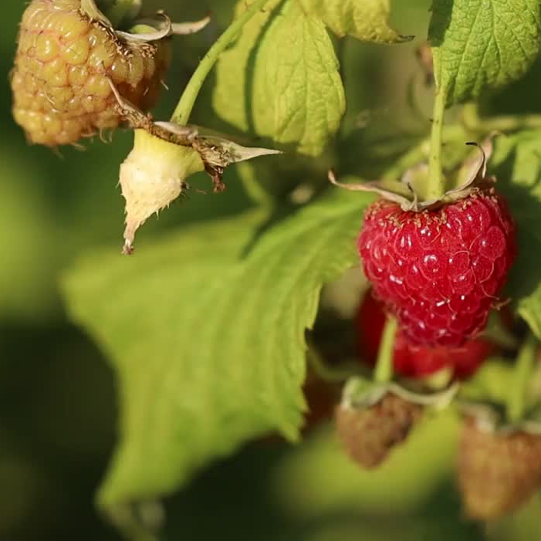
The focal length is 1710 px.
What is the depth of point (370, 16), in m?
0.192
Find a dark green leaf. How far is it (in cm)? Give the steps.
Location: (209, 336)
Endpoints: (99, 498), (333, 193)
Span in the image = √((333 − 99)² + (498 − 193)²) = 384 px
Actual span ≈ 5.6 cm
Depth = focal length × actual span / span in the image = 1710 × 5.6 / 384 = 24.9 cm
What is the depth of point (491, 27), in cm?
19.1
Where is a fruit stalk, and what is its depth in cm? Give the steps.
Location: (436, 146)
Endpoints: (434, 199), (438, 62)
Span in the image = √((438 − 434)² + (199 − 62)²) = 137 px
Actual span ≈ 1.6 cm
Depth = focal length × actual span / span in the image = 1710 × 1.6 / 137 = 20.0 cm
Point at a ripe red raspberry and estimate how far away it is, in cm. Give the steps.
Location: (438, 263)
Endpoints: (379, 299), (513, 221)
Span in the image = √((513 − 379)² + (299 − 221)²) = 155 px
Actual span ≈ 1.9 cm
Depth = focal length × actual span / span in the image = 1710 × 1.9 / 155 = 21.0 cm
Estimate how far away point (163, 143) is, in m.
0.196
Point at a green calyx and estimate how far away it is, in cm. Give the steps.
Location: (420, 183)
Endpoints: (333, 183), (485, 174)
Span in the image = √((485 − 333)² + (183 − 174)²) = 152 px
Actual span ≈ 1.9 cm
Depth = focal length × actual span / span in the image = 1710 × 1.9 / 152 = 21.4 cm
